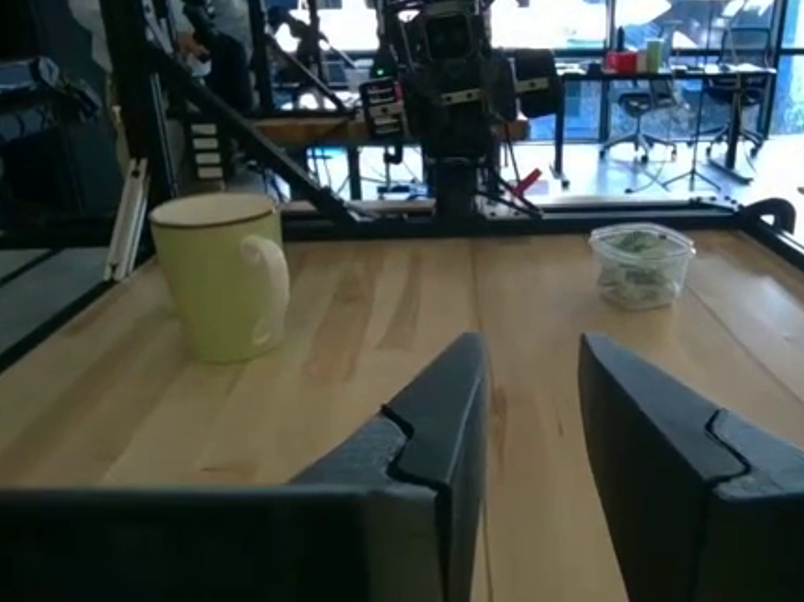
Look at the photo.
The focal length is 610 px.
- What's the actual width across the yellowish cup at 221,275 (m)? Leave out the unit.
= 0.086
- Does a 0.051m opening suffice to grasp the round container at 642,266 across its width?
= No.
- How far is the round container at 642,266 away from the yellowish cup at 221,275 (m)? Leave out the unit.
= 0.344
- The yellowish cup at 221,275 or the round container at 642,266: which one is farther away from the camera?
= round container
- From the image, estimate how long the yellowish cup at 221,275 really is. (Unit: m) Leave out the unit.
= 0.135
